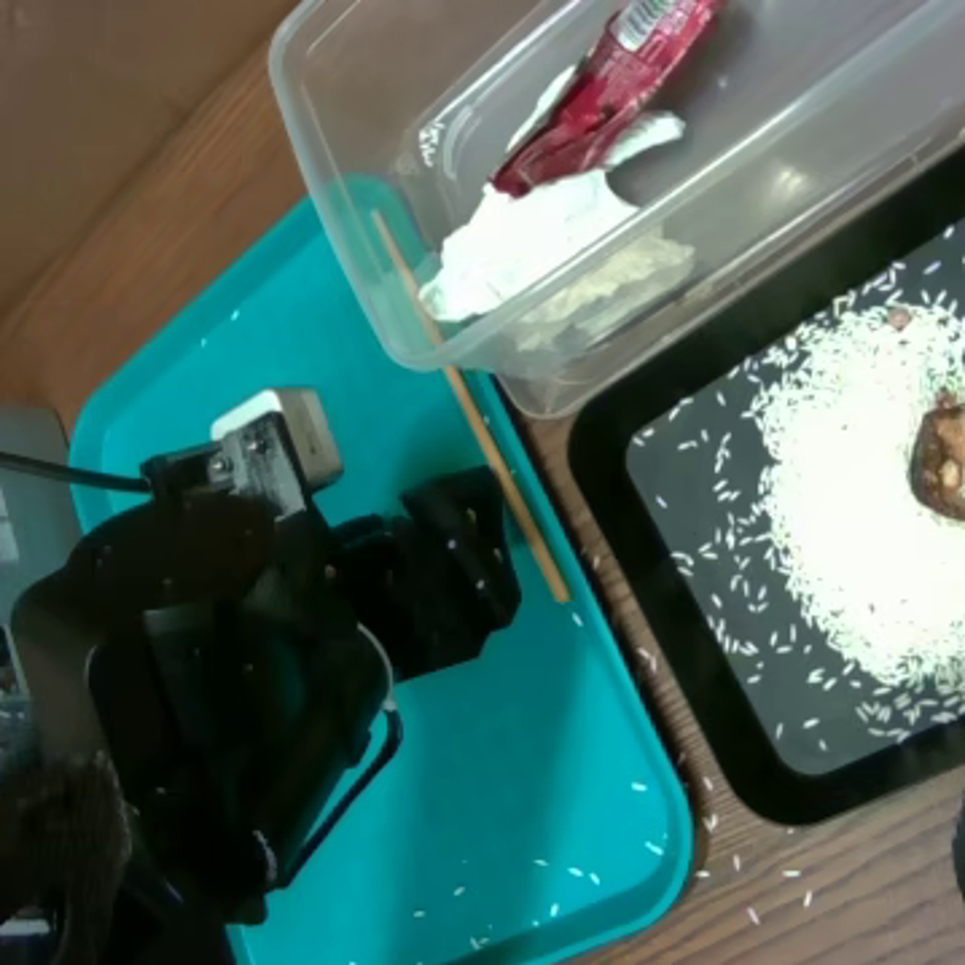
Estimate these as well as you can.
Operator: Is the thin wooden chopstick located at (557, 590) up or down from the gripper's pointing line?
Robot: down
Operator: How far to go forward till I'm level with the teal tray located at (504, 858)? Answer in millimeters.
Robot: approx. 229 millimeters
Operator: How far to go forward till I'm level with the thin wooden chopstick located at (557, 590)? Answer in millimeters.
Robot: approx. 277 millimeters
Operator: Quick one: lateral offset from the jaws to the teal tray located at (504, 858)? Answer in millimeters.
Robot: left: 16 millimeters
